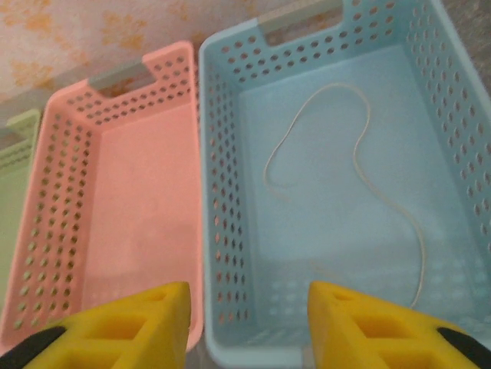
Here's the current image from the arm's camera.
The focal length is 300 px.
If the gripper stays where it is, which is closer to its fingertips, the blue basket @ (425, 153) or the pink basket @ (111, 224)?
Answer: The blue basket
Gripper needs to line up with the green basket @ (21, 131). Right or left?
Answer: Left
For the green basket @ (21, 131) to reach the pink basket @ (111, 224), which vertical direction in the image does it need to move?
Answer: Down
